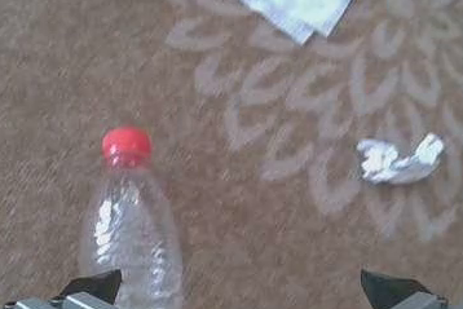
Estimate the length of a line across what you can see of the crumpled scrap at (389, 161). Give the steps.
Actual size ≈ 6.3 cm
Edges: (361, 164), (441, 156)
Size in pixels = √((441 - 361)² + (164 - 156)²) = 80 px
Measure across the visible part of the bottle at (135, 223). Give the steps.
Actual size ≈ 5.7 cm
Edges: (86, 223), (175, 223)
Size in pixels = 175 - 86 = 89 px
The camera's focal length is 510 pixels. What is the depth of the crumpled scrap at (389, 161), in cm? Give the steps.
Distance from the camera = focal length · actual size / size in pixels = 510 · 6.3 / 80 = 40.2 cm
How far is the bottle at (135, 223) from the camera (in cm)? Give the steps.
Distance from the camera = focal length · actual size / size in pixels = 510 · 5.7 / 89 = 32.7 cm
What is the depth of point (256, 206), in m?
0.383
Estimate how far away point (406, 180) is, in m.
0.401
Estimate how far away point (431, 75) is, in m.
0.455
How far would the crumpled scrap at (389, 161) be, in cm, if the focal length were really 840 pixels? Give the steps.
Distance from the camera = focal length · actual size / size in pixels = 840 · 6.3 / 80 = 66.2 cm
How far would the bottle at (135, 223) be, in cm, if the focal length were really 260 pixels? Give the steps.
Distance from the camera = focal length · actual size / size in pixels = 260 · 5.7 / 89 = 16.7 cm
